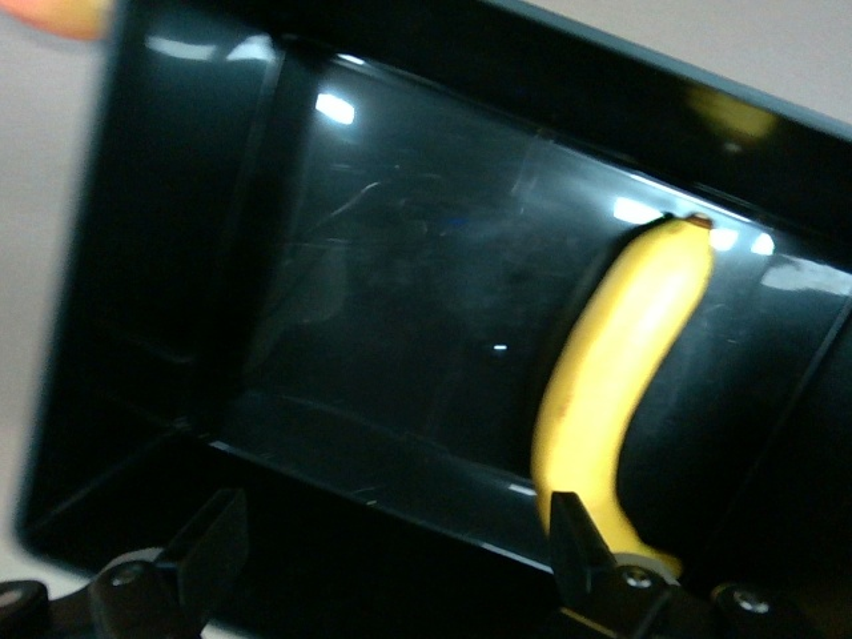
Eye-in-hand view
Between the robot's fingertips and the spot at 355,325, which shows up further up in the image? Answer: the spot at 355,325
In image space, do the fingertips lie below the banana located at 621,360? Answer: yep
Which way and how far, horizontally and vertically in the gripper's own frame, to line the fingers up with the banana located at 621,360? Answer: right: 9.4 centimeters and up: 4.2 centimeters
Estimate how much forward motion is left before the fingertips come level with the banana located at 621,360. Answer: 6.5 centimeters
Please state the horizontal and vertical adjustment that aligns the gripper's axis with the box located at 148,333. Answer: left: 11.6 centimeters and up: 5.3 centimeters
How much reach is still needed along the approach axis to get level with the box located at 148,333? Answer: 7.0 centimeters
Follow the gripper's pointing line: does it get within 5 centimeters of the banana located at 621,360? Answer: nope
